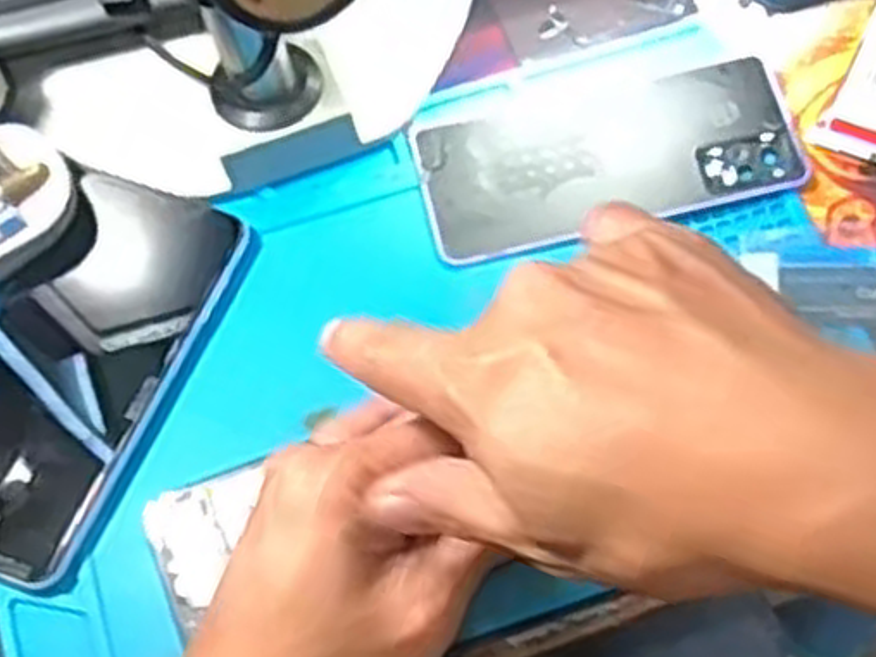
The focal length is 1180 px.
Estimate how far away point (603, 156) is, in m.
0.491
